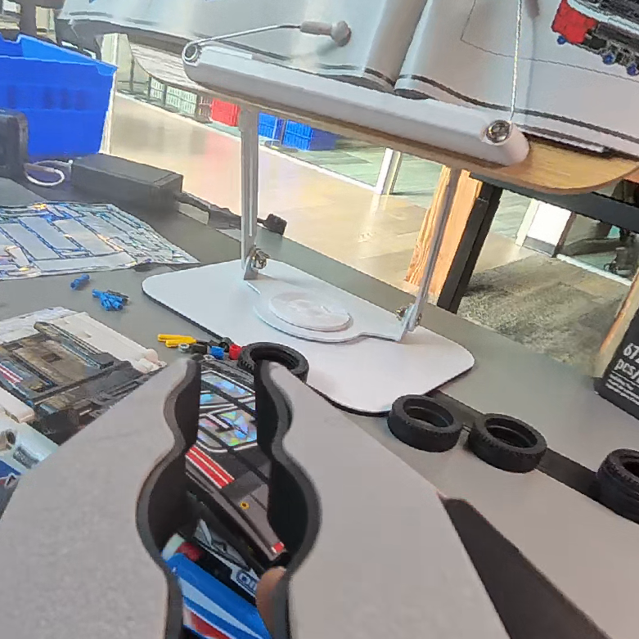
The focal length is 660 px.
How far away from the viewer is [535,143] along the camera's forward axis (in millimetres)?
392

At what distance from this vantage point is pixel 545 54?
389 mm

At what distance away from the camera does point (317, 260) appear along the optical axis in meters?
0.670

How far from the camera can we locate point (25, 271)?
1.585 feet

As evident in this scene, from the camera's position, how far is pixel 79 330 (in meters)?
0.317
